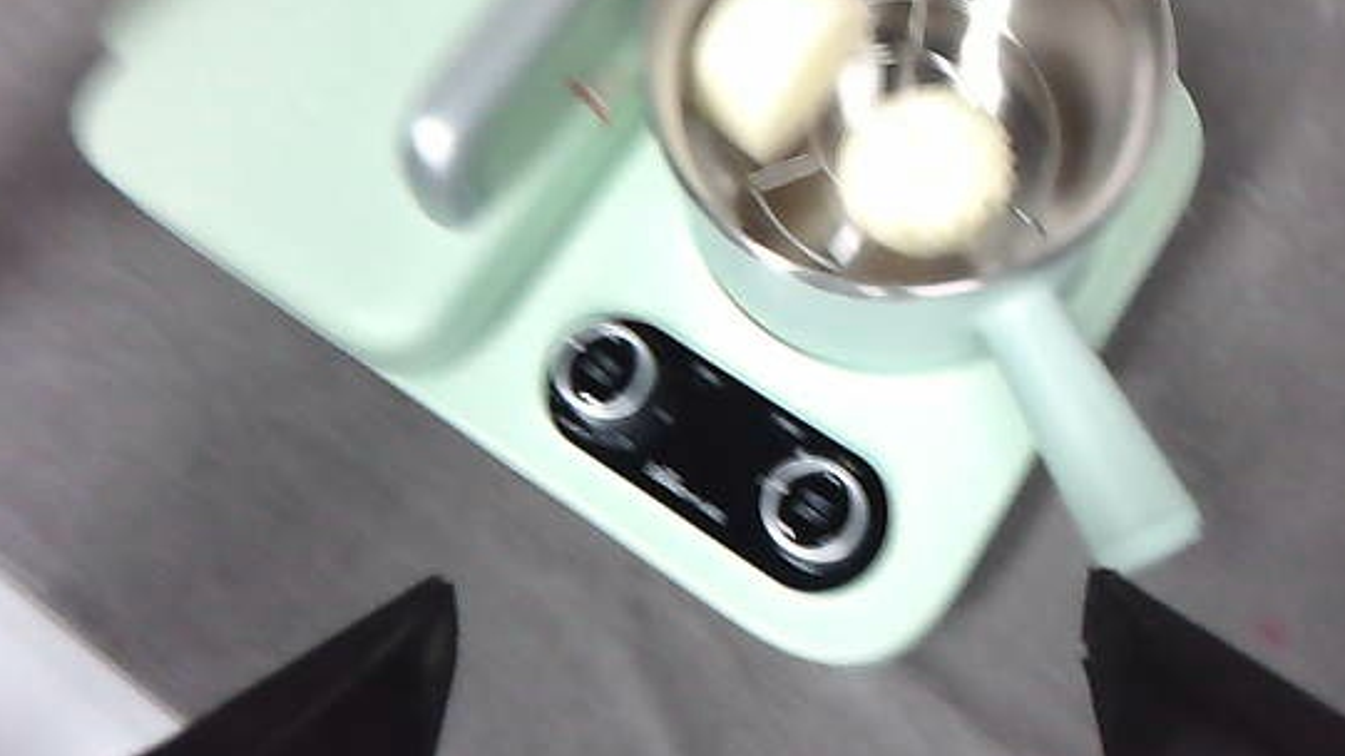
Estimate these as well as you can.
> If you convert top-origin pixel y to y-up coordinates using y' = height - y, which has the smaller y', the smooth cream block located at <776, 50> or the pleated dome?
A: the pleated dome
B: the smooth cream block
A: the pleated dome
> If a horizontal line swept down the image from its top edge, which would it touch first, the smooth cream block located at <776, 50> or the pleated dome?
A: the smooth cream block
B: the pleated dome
A: the smooth cream block
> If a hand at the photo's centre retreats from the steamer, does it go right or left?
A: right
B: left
B: left
